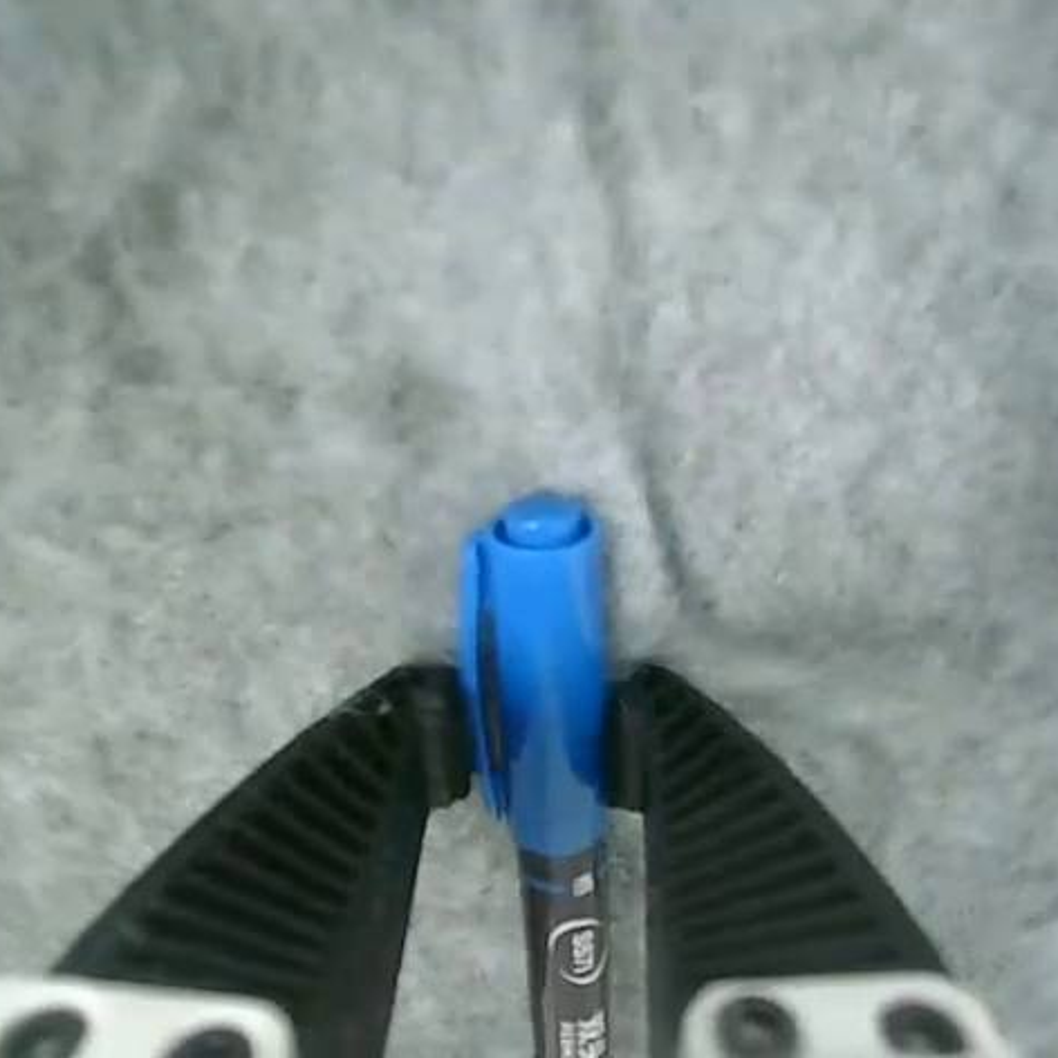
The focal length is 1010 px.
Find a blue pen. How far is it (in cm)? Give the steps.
Position in the image: (532, 570)
Edge pixels: (480, 775), (604, 775)
Span in pixels = 604 - 480 = 124 px
Actual span ≈ 1.5 cm
Distance = focal length · actual span / span in pixels = 1010 · 1.5 / 124 = 12.2 cm
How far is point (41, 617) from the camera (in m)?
0.124
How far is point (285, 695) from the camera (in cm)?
12.9
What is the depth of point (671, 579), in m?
0.123
